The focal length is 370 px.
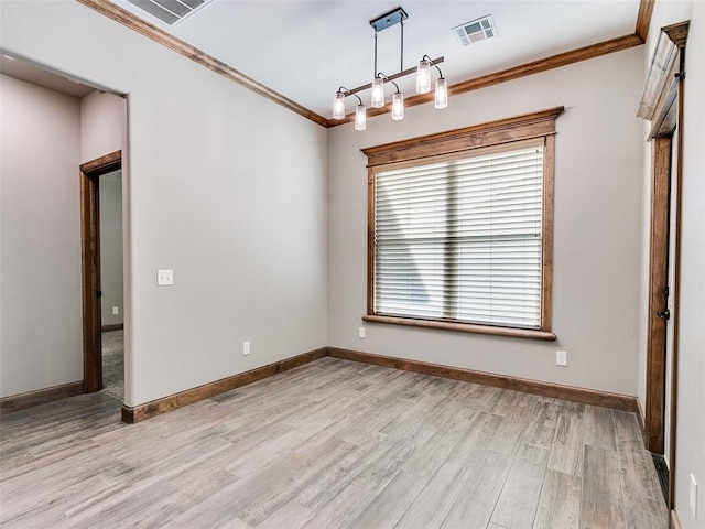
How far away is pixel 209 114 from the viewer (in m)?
3.28

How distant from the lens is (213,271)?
3316 mm

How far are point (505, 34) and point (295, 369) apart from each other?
371 cm

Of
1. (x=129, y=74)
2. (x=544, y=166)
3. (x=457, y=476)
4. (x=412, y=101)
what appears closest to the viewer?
(x=457, y=476)

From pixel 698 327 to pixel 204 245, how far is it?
3213mm

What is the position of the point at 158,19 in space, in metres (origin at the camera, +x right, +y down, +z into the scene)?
(-1.42, -1.79, 2.69)

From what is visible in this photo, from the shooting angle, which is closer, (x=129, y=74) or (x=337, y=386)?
(x=129, y=74)

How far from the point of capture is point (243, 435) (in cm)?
255

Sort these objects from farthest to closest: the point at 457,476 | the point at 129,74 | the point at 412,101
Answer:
the point at 412,101, the point at 129,74, the point at 457,476

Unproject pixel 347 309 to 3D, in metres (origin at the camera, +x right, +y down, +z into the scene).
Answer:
(-0.06, 0.55, 4.56)

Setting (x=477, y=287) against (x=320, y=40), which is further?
(x=477, y=287)

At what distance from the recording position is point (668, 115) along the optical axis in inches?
81.2

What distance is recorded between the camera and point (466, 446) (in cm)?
241

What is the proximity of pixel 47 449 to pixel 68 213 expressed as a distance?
2122mm

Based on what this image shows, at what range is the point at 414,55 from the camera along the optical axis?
3.15m

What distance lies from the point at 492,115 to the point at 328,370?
10.3ft

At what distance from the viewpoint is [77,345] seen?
11.5 ft

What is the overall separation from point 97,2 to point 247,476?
126 inches

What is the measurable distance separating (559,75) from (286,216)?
2914 mm

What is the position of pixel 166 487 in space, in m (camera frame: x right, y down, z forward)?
(-0.99, 1.19, 1.96)

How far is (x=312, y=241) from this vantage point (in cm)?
446

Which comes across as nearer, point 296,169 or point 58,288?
point 58,288

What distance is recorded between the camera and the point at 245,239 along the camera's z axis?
11.9 feet
